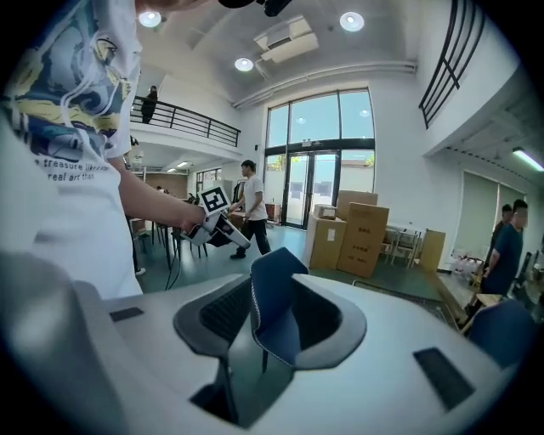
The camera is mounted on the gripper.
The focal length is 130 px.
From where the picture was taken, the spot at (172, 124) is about 2.89m away.
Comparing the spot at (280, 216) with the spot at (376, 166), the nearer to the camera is the spot at (376, 166).
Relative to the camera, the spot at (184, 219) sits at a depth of 0.30m.
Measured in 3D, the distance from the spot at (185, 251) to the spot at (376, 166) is 4.63m.
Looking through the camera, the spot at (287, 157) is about 4.08m away.
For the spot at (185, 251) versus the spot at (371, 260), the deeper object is the spot at (185, 251).
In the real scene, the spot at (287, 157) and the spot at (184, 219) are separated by 4.33m, point to point.
